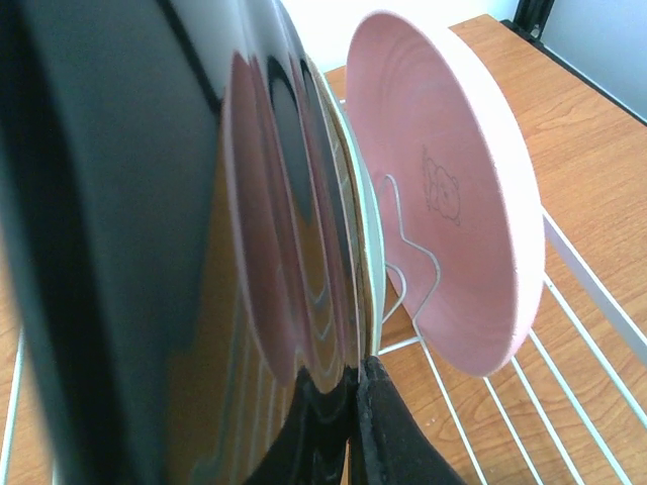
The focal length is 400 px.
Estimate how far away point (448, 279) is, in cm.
21.9
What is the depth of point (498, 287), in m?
0.15
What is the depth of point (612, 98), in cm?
46.3
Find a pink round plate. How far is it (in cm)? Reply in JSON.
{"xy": [492, 263], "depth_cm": 15.7}
